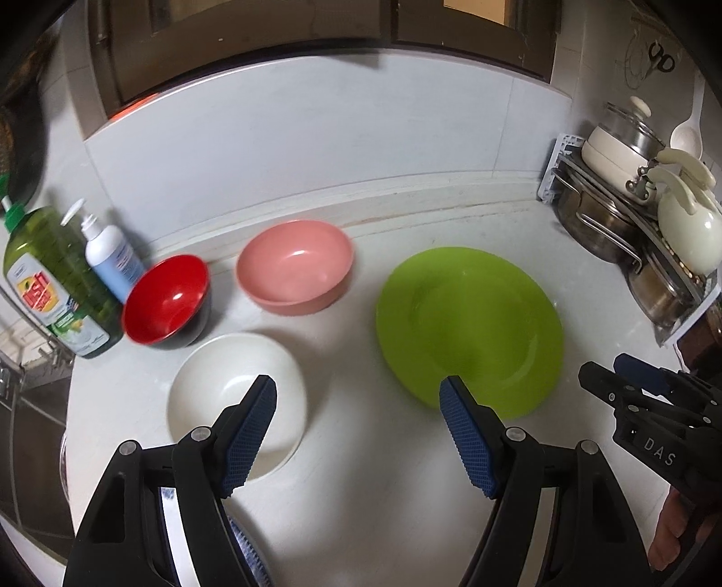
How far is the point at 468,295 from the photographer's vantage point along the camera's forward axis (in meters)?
0.290

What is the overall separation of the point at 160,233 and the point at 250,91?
21.1 cm

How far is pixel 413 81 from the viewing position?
0.238 meters

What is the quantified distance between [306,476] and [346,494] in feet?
0.116

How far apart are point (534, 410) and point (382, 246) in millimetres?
260

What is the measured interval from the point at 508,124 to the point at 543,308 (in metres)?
0.283

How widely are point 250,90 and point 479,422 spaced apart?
1.053 ft

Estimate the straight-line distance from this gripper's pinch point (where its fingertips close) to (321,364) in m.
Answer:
0.127

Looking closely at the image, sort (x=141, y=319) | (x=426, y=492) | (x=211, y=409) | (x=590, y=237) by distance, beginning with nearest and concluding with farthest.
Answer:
(x=426, y=492) → (x=211, y=409) → (x=141, y=319) → (x=590, y=237)

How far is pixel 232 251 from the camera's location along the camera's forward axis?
33.8cm

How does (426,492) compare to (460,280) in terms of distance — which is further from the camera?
(460,280)

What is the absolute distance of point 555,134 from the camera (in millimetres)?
331

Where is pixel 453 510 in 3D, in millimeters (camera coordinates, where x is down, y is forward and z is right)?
(161, 166, 76)

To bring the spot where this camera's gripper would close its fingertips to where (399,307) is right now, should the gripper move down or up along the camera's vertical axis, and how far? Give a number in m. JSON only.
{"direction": "up", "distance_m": 0.034}

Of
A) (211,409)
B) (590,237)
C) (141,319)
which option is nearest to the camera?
(211,409)

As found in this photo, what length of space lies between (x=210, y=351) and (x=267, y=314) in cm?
8.8

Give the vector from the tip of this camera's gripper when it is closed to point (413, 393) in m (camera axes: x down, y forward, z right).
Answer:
(0.036, 0.085, 0.045)

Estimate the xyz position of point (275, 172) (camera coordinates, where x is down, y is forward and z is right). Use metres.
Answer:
(-0.158, 0.290, -0.098)

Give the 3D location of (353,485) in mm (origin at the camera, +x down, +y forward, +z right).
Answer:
(141, 186, -3)

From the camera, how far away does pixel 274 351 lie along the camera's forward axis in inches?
8.23

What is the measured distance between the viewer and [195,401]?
0.655 feet

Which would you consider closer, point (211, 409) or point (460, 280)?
point (211, 409)

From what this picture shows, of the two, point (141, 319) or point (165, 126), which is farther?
point (141, 319)

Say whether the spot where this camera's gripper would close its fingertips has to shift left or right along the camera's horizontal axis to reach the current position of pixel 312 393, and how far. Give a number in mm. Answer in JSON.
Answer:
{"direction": "left", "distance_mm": 40}

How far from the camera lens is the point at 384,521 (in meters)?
0.166

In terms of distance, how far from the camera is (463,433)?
3.26 inches

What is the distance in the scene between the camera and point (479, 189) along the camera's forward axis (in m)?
0.385
